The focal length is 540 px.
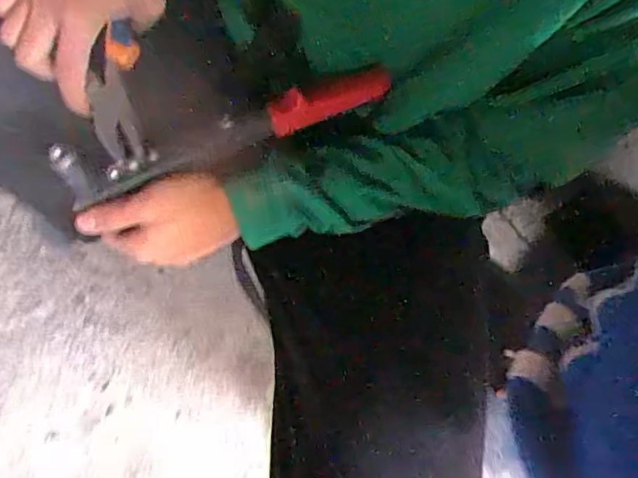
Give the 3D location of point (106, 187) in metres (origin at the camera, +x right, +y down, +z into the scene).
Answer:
(-0.153, -0.037, 0.388)

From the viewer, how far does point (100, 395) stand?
0.736 meters

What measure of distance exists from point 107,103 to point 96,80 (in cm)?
1.9

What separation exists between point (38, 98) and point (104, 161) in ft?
0.700

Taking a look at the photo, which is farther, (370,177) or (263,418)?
(263,418)

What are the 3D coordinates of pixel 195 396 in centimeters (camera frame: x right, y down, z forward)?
(-16.9, 21.6, 73.7)

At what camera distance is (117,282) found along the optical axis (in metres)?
0.778

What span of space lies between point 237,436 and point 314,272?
415 mm

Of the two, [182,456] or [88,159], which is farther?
[182,456]

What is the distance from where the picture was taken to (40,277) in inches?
30.67

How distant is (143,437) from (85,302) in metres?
0.206

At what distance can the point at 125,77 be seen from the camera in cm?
39.9

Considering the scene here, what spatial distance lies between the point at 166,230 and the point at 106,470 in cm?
46.2

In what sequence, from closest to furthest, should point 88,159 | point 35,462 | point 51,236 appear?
1. point 88,159
2. point 35,462
3. point 51,236

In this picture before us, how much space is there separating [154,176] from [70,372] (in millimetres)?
472

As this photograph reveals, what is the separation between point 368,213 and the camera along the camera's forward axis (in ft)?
1.314

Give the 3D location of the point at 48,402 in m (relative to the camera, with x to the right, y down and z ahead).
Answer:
(-0.365, 0.221, 0.728)

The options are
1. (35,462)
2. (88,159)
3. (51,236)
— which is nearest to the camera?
(88,159)

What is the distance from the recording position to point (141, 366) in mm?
749

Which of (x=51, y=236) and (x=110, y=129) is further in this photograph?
(x=51, y=236)

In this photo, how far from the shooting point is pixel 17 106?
523mm

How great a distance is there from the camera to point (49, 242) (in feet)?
2.596

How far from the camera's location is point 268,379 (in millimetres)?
744
